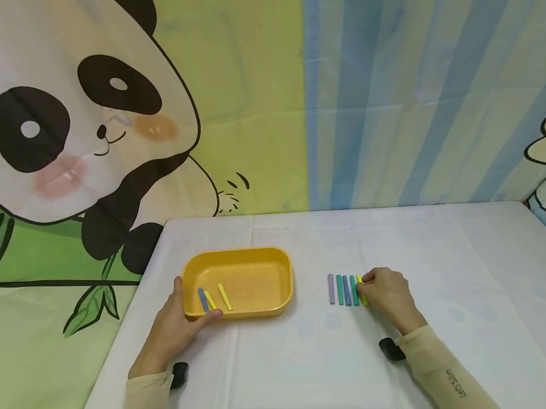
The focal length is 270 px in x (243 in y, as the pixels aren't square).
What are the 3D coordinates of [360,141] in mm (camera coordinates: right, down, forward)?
(188, -150, 569)

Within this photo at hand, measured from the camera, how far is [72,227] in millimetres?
505

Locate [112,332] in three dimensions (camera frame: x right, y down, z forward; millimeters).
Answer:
(-342, 303, 569)

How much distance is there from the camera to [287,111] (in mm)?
526

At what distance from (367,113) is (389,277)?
0.35m

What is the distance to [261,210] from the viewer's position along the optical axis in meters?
0.79

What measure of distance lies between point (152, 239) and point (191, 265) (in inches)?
7.21

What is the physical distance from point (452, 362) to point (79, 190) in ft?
2.34

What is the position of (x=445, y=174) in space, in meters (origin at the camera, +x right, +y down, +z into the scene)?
(0.425, -0.081, 0.653)

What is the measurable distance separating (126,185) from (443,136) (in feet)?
2.33

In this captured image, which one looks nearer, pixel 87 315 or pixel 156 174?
pixel 87 315

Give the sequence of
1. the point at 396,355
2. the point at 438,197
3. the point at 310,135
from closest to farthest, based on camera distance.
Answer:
the point at 396,355, the point at 310,135, the point at 438,197

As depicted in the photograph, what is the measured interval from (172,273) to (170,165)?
0.30 metres

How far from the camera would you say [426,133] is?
0.56 metres

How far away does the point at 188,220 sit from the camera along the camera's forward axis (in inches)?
31.62

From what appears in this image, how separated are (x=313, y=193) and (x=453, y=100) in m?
0.37

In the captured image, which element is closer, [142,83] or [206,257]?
[142,83]

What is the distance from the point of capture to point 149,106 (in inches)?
21.21

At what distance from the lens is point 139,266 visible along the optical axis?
676 millimetres

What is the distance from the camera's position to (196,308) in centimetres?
58.4

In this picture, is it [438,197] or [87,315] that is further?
[438,197]

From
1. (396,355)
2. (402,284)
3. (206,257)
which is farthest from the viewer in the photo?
(206,257)

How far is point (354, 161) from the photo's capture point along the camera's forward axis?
0.62 metres
